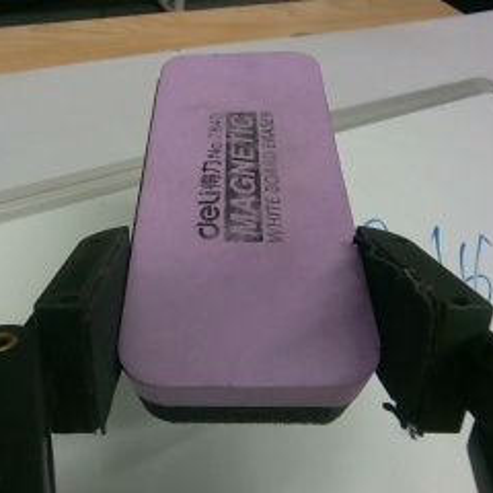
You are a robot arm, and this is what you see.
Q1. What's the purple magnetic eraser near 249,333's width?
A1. 0.046 m.

